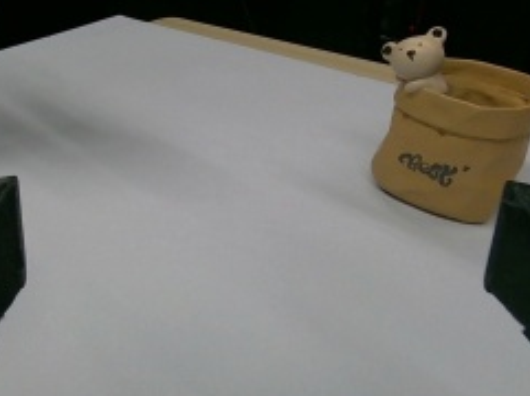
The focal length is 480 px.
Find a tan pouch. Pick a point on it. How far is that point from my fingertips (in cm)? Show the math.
Where the fingertips would meet: pixel (243, 183), depth ≈ 11.2 cm
Tan pouch: pixel (451, 152), depth ≈ 26.4 cm
Forward = object depth − fingertip depth = 26.4 − 11.2 = 15.2 cm
Right of the fingertips ≈ 12.7 cm
Down from the fingertips ≈ -0.8 cm
Straight-line distance = √(forward² + right² + down²) = √(15.2² + 12.7² + (-0.8)²) = 19.8 cm
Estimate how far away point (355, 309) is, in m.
0.23
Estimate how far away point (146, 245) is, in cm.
28.0
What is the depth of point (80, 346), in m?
0.22
